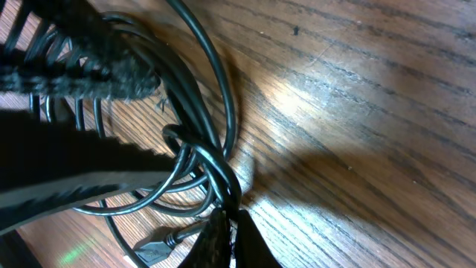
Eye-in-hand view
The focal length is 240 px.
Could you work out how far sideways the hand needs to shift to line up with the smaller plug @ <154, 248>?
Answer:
Left: 5.2 cm
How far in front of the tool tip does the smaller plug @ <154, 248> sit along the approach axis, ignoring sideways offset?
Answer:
About 3.7 cm
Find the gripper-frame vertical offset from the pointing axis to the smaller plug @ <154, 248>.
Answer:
Down: 6.0 cm
